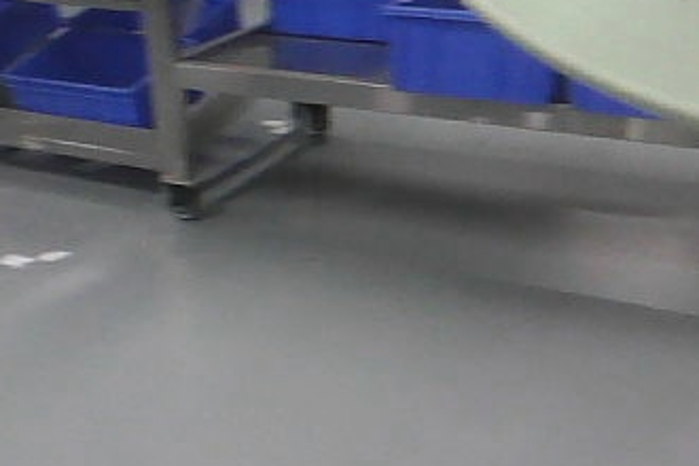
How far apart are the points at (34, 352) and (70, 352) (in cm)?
6.5
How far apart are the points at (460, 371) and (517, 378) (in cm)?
12.0
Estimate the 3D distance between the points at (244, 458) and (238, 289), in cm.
60.5
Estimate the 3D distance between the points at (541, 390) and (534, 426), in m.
0.111
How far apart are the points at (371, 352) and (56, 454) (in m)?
0.604
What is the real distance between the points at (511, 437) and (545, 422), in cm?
7.0
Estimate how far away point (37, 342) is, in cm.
194.5
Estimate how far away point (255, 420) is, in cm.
176.6
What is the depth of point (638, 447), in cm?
164.0
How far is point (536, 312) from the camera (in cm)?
205.5
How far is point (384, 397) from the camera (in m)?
1.813
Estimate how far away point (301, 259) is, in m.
2.352
